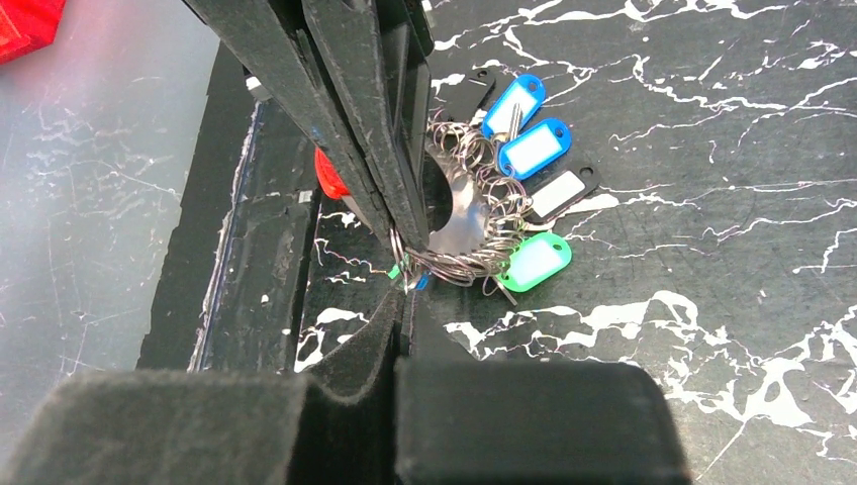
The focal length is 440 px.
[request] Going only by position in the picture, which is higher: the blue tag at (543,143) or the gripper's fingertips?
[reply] the blue tag at (543,143)
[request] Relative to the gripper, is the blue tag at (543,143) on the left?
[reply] nope
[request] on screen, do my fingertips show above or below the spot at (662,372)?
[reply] above
